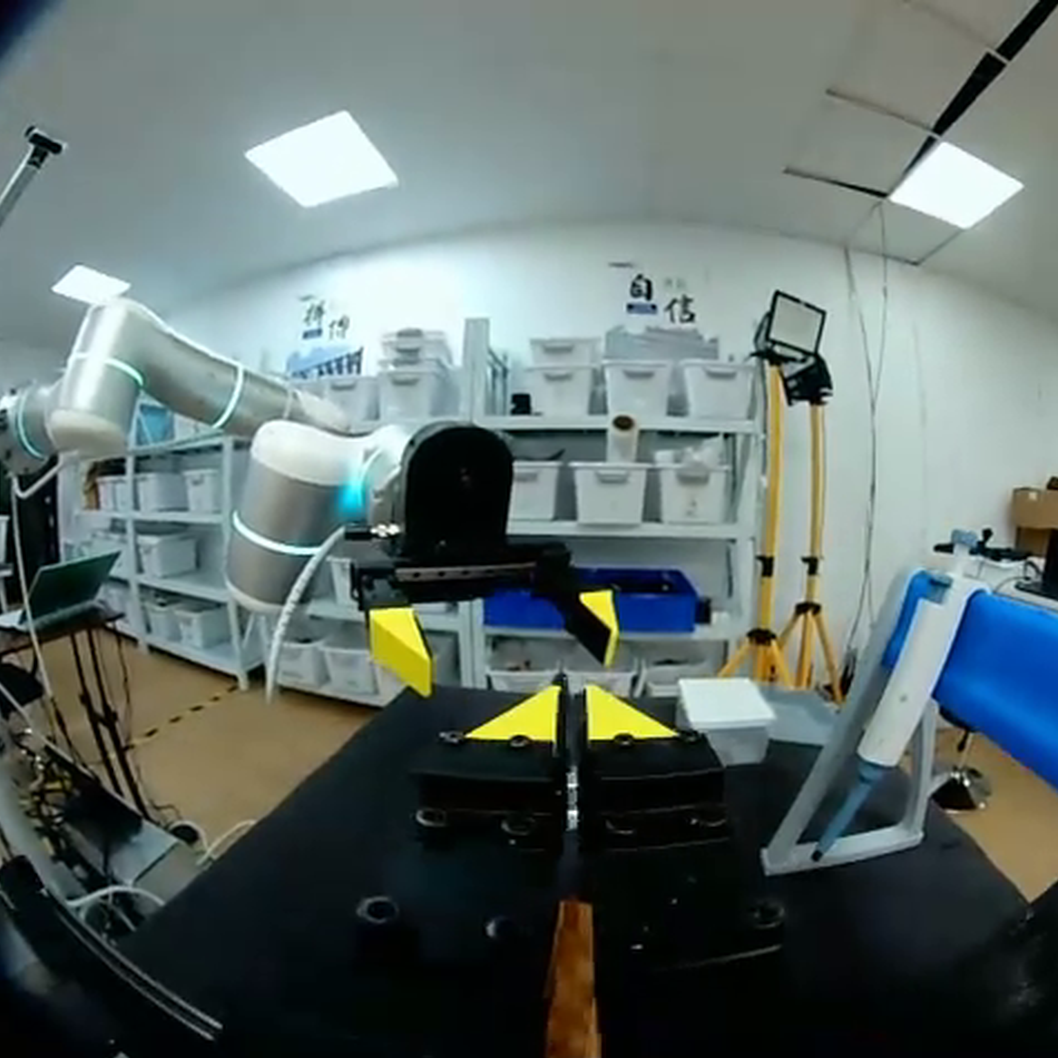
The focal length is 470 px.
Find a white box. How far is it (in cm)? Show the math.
Location: (606, 488)
Edge pixels: (576, 492), (643, 495)
Span in the image = √((643 - 576)² + (495 - 492)²) = 67 px
True span ≈ 25.0 cm
Depth = focal length × true span / span in the image = 470 × 25.0 / 67 = 175.4 cm
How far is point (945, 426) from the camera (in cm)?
216.9
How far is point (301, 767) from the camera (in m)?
1.452
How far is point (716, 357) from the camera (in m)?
2.258
